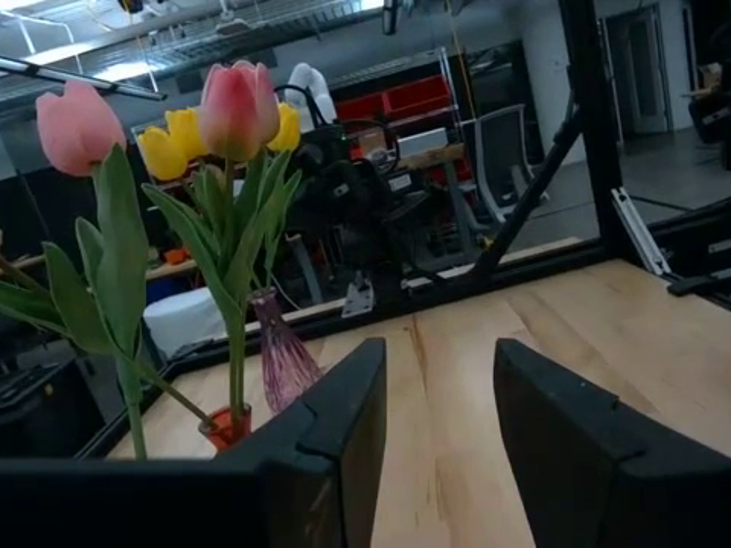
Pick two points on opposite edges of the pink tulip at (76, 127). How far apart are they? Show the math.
Real span ~ 3.5 cm
Edge pixels: (43, 150), (109, 106)
Span in pixels = sqrt((109 - 43)**2 + (150 - 106)**2) = 79 px
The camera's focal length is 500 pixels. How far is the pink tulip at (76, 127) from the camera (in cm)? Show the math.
Depth = focal length * real span / span in pixels = 500 * 3.5 / 79 = 22.2 cm
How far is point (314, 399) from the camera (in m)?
0.075
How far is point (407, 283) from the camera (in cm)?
82.0
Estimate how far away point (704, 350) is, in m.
0.465
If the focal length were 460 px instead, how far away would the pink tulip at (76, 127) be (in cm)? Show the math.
Depth = focal length * real span / span in pixels = 460 * 3.5 / 79 = 20.4 cm
